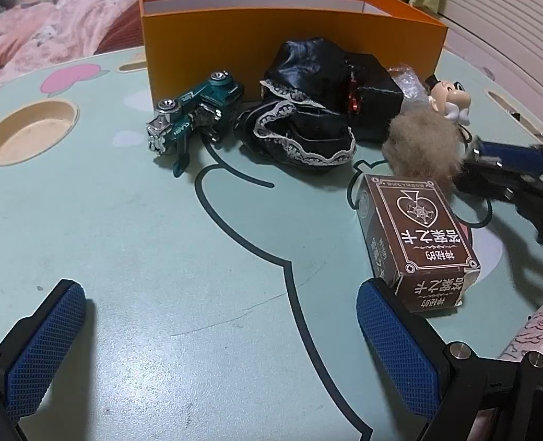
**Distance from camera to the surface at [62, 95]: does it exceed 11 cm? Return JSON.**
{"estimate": true}

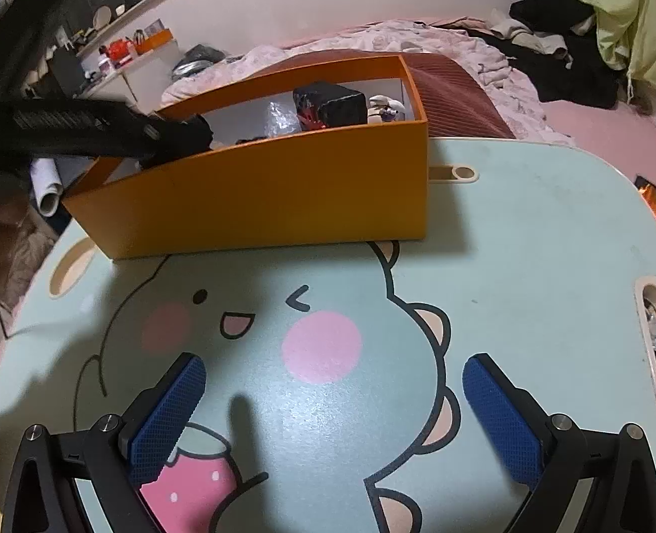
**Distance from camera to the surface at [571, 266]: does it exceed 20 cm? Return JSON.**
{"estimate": false}

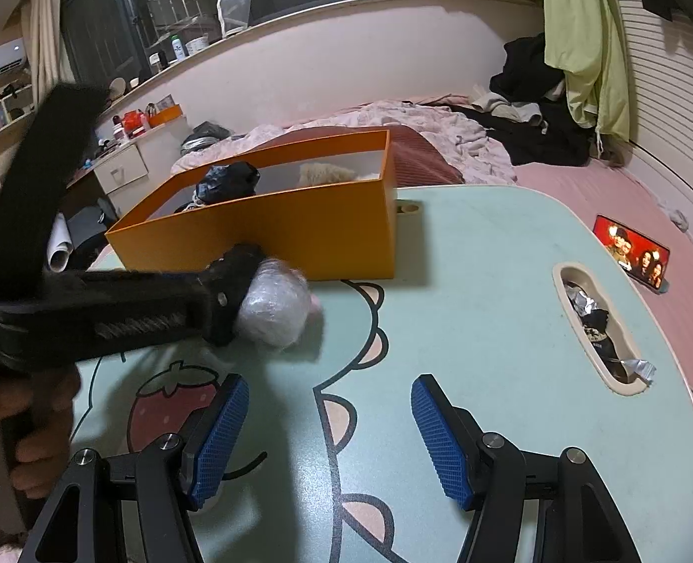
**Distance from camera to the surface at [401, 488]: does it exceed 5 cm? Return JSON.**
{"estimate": true}

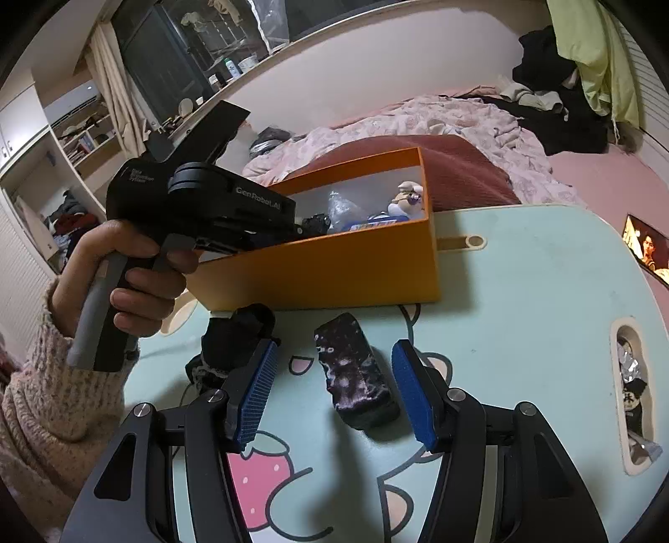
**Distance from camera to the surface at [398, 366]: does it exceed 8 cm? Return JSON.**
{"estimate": true}

